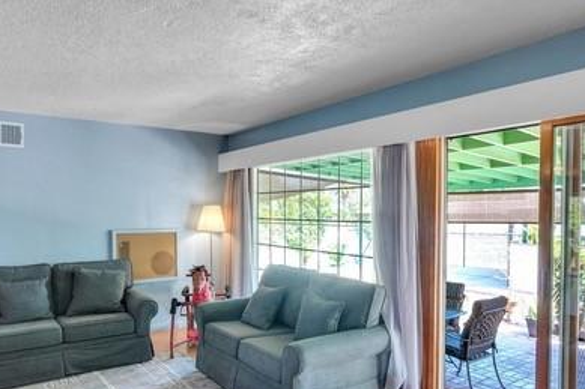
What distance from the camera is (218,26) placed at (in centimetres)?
238

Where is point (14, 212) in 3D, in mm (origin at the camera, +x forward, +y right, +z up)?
(4338, -2797, -190)

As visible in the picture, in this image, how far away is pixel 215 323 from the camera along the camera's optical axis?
3.85 meters

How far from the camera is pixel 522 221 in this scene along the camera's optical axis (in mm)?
4761

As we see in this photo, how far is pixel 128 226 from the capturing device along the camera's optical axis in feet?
16.4

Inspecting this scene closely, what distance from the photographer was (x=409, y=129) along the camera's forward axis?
3.25 m

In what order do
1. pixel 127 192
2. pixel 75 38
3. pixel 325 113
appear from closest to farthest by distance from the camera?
pixel 75 38, pixel 325 113, pixel 127 192

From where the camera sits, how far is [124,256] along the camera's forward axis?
4.94m

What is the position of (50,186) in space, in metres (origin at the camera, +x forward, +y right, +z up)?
(4.53, -2.53, 0.07)

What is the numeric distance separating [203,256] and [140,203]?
104cm

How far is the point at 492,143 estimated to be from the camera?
4.06 metres

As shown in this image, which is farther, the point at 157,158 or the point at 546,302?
the point at 157,158

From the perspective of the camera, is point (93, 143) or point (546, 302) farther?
point (93, 143)

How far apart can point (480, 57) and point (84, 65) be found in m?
2.62

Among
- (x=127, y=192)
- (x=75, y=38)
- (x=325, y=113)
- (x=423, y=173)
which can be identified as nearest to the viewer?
(x=75, y=38)

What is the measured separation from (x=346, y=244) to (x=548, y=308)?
1926 millimetres

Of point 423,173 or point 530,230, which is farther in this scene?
point 530,230

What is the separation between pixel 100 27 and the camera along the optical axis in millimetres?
2390

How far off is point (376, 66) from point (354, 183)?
1362 mm

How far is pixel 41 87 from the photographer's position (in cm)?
349

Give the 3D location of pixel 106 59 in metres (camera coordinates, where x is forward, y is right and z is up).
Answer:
(2.88, -1.21, 0.87)

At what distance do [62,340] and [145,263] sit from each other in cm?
144

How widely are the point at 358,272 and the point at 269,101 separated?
1.79 metres
